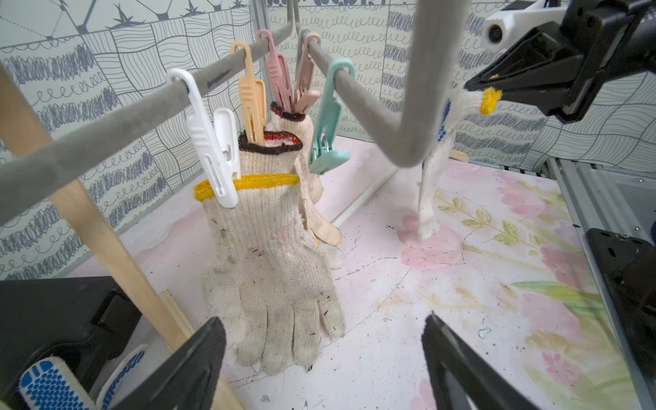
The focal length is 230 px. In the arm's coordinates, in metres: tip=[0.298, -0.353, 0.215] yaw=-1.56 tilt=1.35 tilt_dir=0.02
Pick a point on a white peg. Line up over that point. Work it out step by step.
White peg: pixel (209, 142)
Where the gripper would land: below the picture
Gap right in the picture ≈ -0.060 m
Gap up in the picture ≈ 0.078 m
Picture right, in the arm's axes = (cos(yaw), sin(yaw)) = (cos(-1.56), sin(-1.56)) = (0.011, -1.000)
Picture up, in the arm's axes = (-sin(yaw), cos(yaw)) = (1.000, 0.011)
Move = gap right · picture right + gap up · picture up = -0.060 · (0.011, -1.000) + 0.078 · (1.000, 0.011) = (0.077, 0.061) m
New position = tip + move = (0.298, -0.353) + (0.077, 0.061) = (0.375, -0.292) m
Distance to move = √(0.077² + 0.061²) = 0.098 m
Lined up before moving (within 0.02 m)? 0.098 ≥ 0.02, so no
